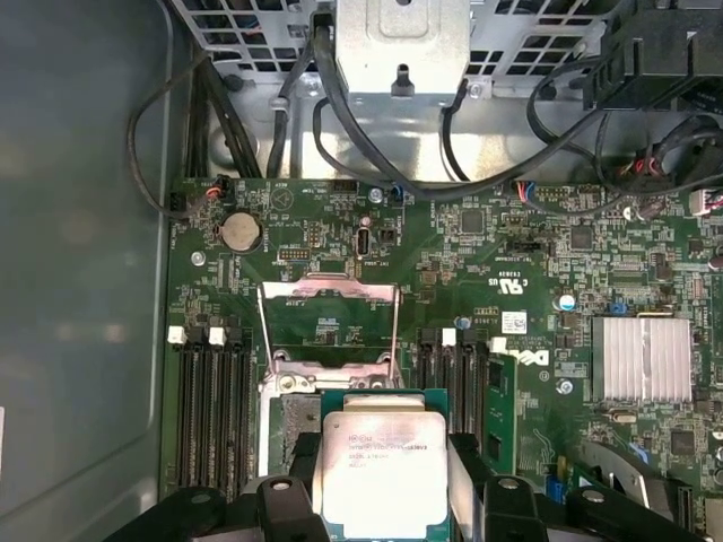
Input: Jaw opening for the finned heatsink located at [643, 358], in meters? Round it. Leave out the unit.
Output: 0.05
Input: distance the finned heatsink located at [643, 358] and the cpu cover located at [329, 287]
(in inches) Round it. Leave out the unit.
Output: 6
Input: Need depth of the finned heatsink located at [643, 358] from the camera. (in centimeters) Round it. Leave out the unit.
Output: 22
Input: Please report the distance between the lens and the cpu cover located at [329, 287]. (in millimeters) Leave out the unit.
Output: 234
